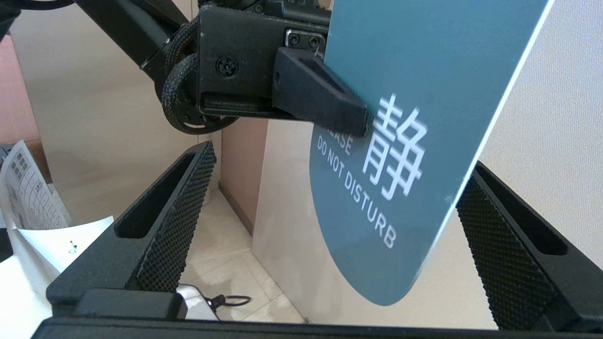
what is distance of pixel x=321, y=274 to the camera
(Unit: metres) Format: JSON Answer: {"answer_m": 0.674}
Which one is farther, camera-wise: pixel x=444, y=248 or pixel x=75, y=44? Format: JSON Answer: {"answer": "pixel x=75, y=44"}
Which object, pixel x=102, y=97 or pixel x=211, y=71, has more distance to the camera? Format: JSON Answer: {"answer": "pixel x=102, y=97"}
Depth estimate for pixel x=108, y=73, please. (Unit: metres) Format: JSON Answer: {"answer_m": 0.696}
Depth estimate for pixel x=267, y=212, please. (Unit: metres) Format: JSON Answer: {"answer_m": 0.781}
